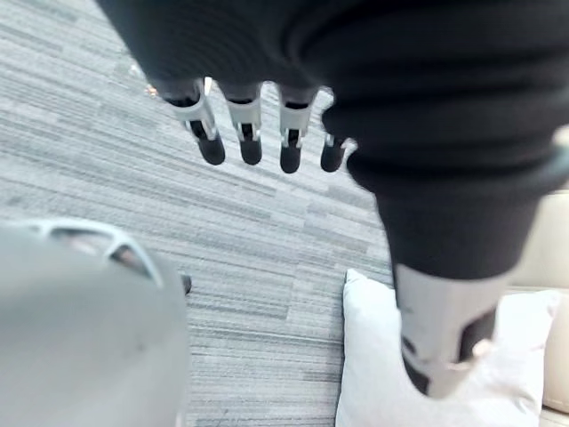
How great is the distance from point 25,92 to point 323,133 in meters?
0.582

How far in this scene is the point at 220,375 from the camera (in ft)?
1.702

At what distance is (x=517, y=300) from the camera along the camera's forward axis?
442 mm

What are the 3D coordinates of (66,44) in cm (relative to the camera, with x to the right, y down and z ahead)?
(-41.1, -32.4, 48.7)

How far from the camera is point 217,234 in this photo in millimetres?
548

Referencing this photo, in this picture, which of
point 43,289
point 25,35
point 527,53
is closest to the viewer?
point 527,53

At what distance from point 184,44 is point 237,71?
0.60 inches

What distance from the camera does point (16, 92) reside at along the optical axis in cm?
44.9

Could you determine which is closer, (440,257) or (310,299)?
(440,257)

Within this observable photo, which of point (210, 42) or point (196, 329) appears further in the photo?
point (196, 329)

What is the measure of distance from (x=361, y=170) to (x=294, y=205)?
57.4 cm

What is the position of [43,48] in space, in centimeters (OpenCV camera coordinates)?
(-44.2, -31.0, 47.2)

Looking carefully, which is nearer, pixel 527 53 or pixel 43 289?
pixel 527 53

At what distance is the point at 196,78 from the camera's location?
8.0 cm

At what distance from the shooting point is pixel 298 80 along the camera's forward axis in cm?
6.9

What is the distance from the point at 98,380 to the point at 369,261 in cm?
60.8

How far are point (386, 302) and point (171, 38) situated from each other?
24.57 inches

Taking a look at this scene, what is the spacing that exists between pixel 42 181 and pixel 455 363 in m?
0.601

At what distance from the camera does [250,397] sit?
534 millimetres

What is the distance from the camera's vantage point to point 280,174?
0.623 metres

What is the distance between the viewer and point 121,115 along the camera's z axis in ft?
1.656

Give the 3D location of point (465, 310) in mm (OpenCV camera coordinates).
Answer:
(41, 21, 63)

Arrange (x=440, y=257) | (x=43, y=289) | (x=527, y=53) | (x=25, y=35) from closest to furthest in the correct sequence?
1. (x=527, y=53)
2. (x=440, y=257)
3. (x=43, y=289)
4. (x=25, y=35)
